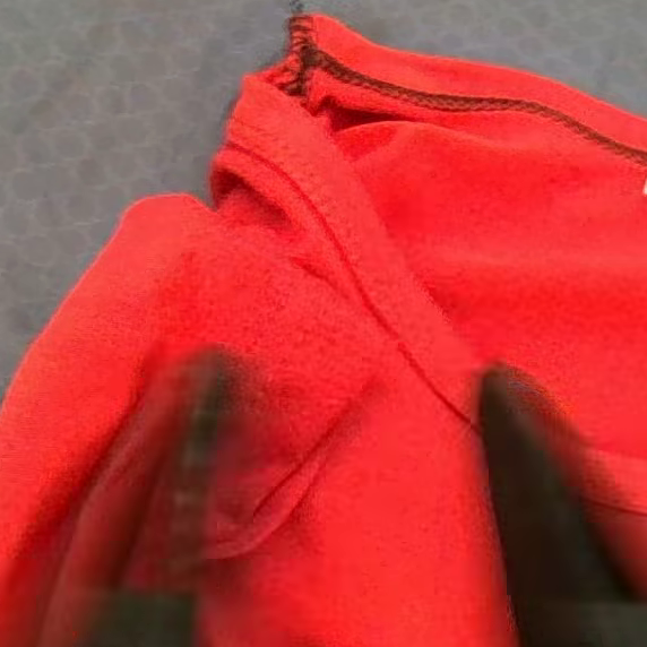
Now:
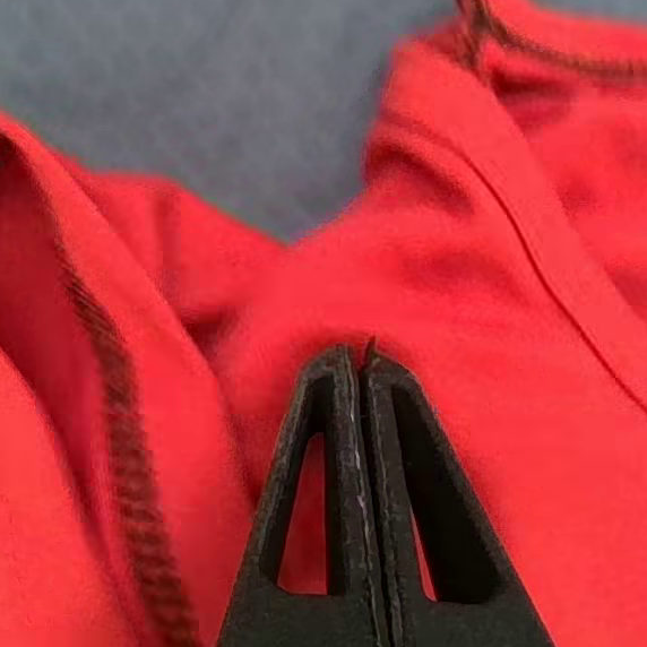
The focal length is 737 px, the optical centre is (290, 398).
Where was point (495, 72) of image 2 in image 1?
[327, 104]
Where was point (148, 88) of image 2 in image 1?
[13, 113]
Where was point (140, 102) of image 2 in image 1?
[5, 126]
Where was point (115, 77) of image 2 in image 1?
out of view
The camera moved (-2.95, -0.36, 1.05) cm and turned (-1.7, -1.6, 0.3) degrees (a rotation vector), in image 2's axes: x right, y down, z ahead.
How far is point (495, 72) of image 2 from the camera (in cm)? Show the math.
Match in image 1: (327, 104)
Lens distortion: small
Corrected for the turn = (327, 104) rotated by (1.7, 1.6, -0.3) degrees = (347, 78)
Shift in x = 347 - 495 = -148 px
Pixels from centre = 347 - 290 = 57 px
Depth = (focal length × move right - pixels from centre × move ahead) / shift = (737 × (-2.95) - 57 × 1.05) / (-148) = (-2174.15 - 59.85) / (-148) = -2234 / (-148) = 15.1 cm
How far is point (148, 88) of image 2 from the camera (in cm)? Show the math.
Match in image 1: (13, 113)
Lens distortion: small
Corrected for the turn = (13, 113) rotated by (1.7, 1.6, -0.3) degrees = (32, 92)
Shift in x = 32 - 148 = -116 px
Pixels from centre = 32 - 290 = -258 px
Depth = (focal length × move right - pixels from centre × move ahead) / shift = (737 × (-2.95) - (-258) × 1.05) / (-116) = (-2174.15 - (-270.9)) / (-116) = -1903.25 / (-116) = 16.4 cm
